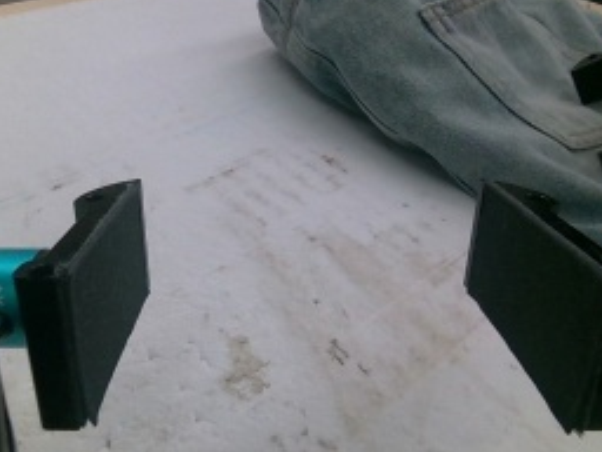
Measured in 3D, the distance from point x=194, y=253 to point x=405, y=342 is 8.3 cm.
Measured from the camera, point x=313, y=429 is 14.9 cm away.
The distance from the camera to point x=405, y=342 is 17.4 cm.
